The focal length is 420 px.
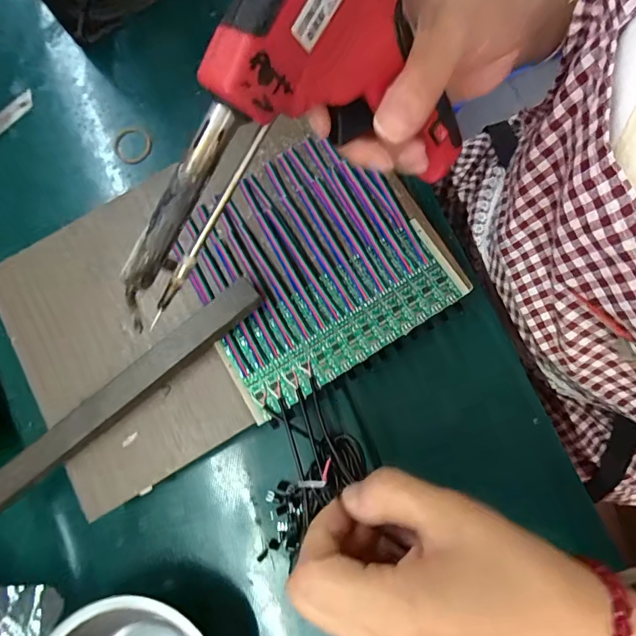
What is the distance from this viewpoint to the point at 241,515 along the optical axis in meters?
0.299

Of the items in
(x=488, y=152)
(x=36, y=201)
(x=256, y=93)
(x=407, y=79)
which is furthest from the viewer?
(x=488, y=152)

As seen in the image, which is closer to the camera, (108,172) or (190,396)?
(190,396)

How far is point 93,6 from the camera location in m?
0.378

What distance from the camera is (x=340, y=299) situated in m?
0.288

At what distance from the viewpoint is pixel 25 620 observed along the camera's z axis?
0.907 feet

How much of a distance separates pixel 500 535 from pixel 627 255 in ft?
0.480

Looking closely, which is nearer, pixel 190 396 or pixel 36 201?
pixel 190 396

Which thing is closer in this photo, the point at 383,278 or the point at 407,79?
the point at 407,79

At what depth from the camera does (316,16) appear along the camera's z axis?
0.519 ft

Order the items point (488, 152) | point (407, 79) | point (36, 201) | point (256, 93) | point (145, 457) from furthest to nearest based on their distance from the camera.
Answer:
point (488, 152)
point (36, 201)
point (145, 457)
point (407, 79)
point (256, 93)

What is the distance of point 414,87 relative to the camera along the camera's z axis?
0.607ft

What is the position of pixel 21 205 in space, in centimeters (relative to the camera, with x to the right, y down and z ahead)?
(-25.0, -9.5, 36.6)

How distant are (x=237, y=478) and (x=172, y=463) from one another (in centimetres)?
5.0

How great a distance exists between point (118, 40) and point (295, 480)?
41.8 cm

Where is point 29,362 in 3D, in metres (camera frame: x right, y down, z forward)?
(-0.205, 0.032, 0.305)

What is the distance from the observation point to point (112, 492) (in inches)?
11.06

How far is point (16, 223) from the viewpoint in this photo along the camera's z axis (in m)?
0.365

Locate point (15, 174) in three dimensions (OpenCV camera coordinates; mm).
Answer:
(-256, -121, 369)

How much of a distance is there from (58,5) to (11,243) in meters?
0.205

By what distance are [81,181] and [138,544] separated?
0.296m

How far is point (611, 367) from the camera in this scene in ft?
0.898

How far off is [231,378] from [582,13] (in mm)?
284
